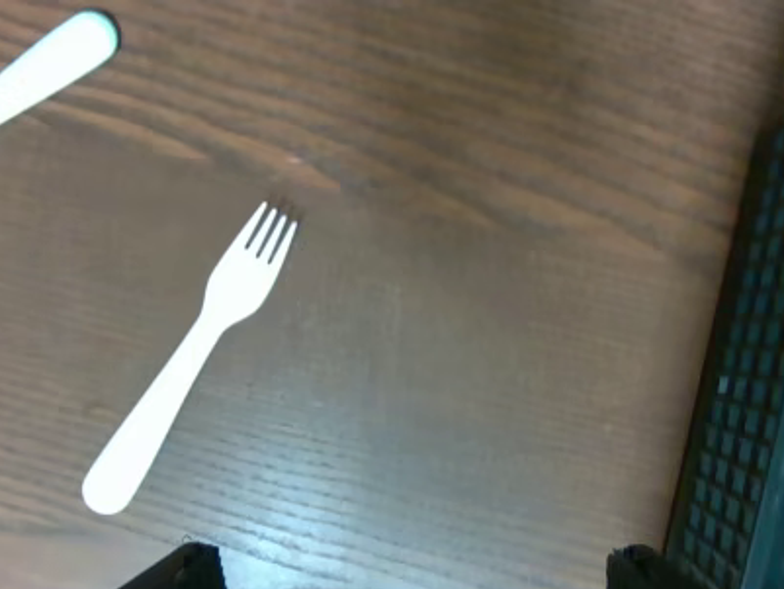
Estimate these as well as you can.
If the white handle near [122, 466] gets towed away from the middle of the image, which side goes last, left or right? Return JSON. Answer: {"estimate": "right"}
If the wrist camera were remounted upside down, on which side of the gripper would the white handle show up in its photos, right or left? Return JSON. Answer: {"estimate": "right"}
